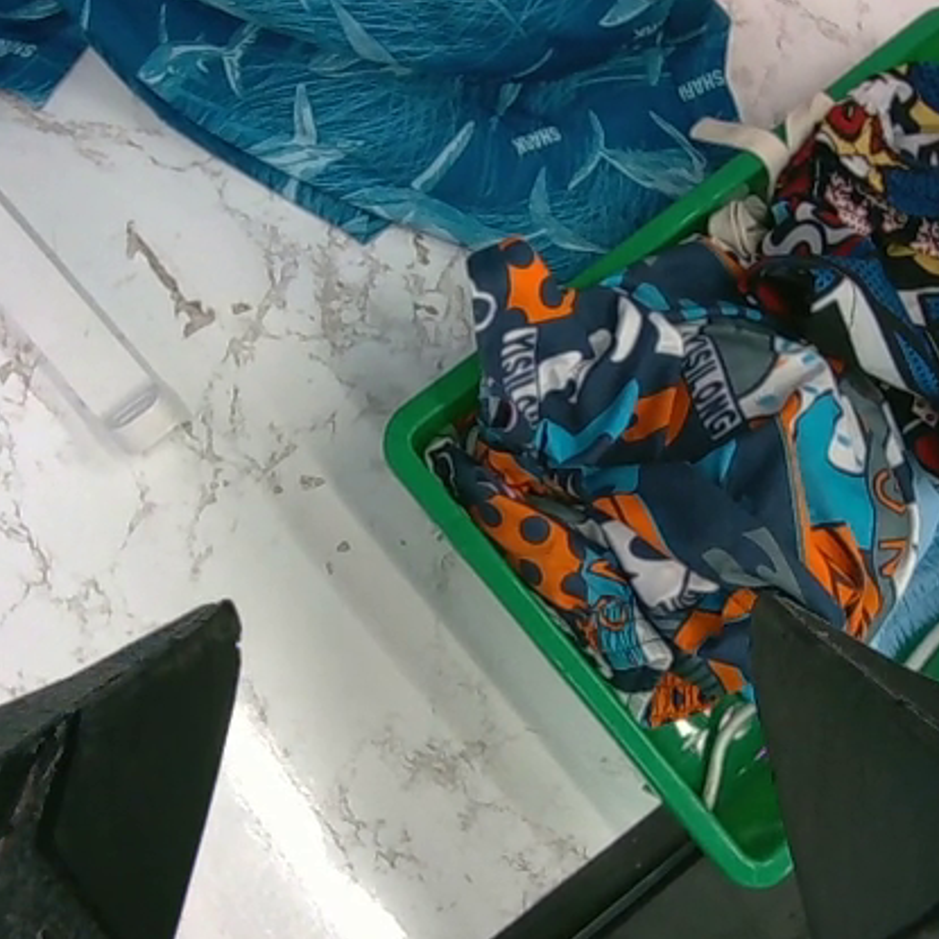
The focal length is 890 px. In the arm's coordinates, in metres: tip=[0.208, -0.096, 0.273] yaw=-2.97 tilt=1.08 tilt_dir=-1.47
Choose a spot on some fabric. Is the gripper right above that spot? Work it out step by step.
Fabric: at (666, 460)
Going straight down, the gripper lands at: (424, 660)
Error right in the picture ≈ 0.094 m
Error up in the picture ≈ 0.077 m
Picture right, in the arm's axes = (cos(yaw), sin(yaw)) = (cos(-2.97), sin(-2.97)) = (-0.985, -0.171)
Picture up, in the arm's axes = (-sin(yaw), cos(yaw)) = (0.171, -0.985)
Move = error right · picture right + error up · picture up = 0.094 · (-0.985, -0.171) + 0.077 · (0.171, -0.985) = (-0.079, -0.092) m
Goal = tip + move = (0.208, -0.096) + (-0.079, -0.092) = (0.129, -0.188) m
Distance to move = √((-0.079)² + (-0.092)²) = 0.121 m
Lined up (within 0.02 m)? 0.121 ≥ 0.02, so no
